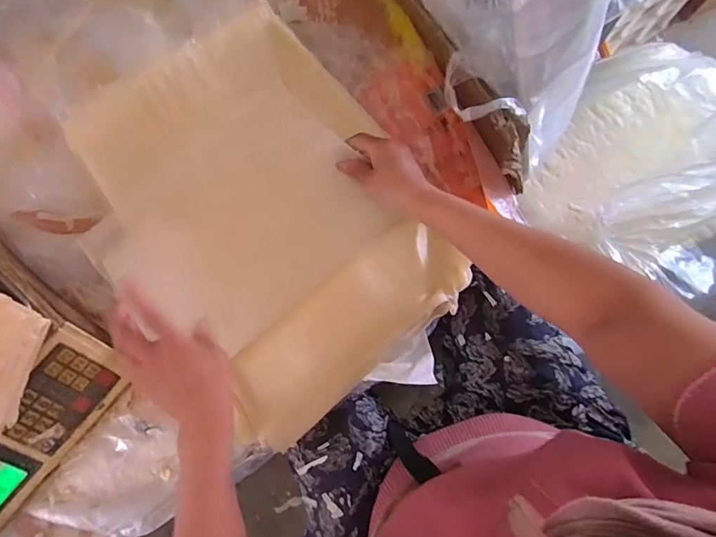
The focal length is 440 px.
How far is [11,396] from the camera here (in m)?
0.41

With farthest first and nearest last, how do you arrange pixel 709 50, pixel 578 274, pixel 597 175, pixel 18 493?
pixel 709 50 → pixel 597 175 → pixel 18 493 → pixel 578 274

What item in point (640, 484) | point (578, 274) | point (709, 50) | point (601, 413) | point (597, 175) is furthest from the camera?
point (709, 50)

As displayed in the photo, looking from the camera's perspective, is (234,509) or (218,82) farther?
(218,82)

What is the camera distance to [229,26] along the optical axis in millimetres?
607

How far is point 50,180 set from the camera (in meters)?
0.55

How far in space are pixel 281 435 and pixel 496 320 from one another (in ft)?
1.01

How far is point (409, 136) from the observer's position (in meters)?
0.59

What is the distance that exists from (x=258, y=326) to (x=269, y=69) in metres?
0.35

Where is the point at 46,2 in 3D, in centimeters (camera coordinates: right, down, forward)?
(-47.7, -40.7, 63.1)

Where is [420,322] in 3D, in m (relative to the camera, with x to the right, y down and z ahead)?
(0.071, 0.061, 0.508)

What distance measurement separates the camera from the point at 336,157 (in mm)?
522

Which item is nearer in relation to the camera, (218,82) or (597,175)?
(218,82)

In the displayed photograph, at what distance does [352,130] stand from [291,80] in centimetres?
12.3

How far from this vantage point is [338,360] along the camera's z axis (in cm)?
49.7

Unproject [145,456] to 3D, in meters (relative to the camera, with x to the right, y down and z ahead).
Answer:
(-0.238, 0.209, 0.493)

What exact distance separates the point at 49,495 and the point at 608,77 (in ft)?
3.64

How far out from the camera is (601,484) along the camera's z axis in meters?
0.28

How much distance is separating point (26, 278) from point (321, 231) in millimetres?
333

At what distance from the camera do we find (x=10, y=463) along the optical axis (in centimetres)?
46.0

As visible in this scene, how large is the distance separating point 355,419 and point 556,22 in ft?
1.65

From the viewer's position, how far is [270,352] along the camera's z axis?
494 millimetres

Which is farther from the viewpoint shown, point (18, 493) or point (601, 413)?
point (601, 413)
